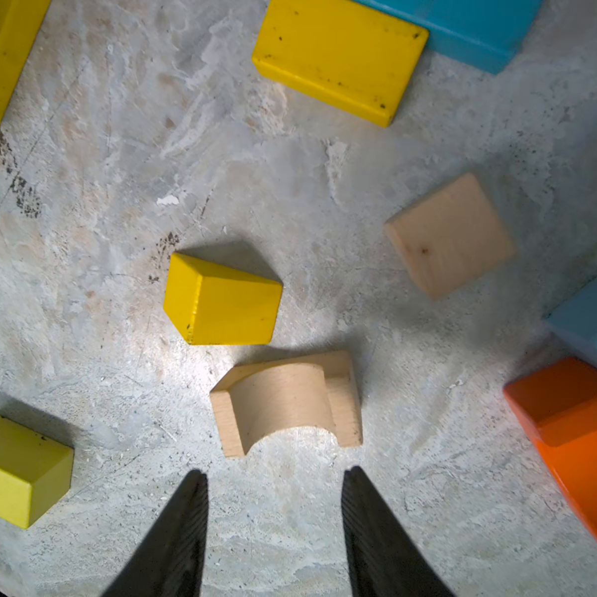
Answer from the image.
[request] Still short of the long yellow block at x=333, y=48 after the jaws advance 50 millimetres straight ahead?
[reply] Yes
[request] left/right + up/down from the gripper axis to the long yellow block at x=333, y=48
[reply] 1.0 inches to the right, then 4.3 inches up
